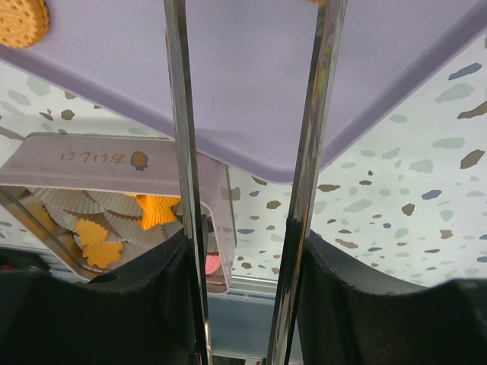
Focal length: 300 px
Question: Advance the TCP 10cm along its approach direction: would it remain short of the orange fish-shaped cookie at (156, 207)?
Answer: No

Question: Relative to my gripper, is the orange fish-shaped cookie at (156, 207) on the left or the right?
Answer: I'd say left.

